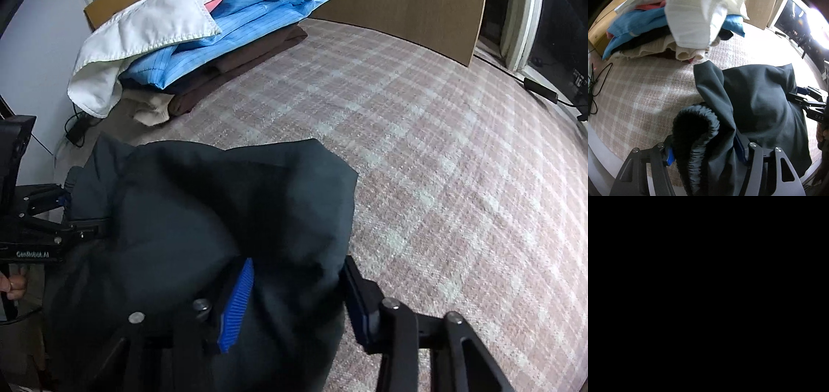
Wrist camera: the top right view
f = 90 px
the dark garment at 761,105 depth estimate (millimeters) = 112
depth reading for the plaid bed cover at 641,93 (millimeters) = 123
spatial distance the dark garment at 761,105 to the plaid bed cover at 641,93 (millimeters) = 184
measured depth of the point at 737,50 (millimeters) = 165
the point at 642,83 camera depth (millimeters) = 129
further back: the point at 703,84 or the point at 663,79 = point at 663,79
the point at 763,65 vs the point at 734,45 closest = point at 763,65
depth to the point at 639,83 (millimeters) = 129
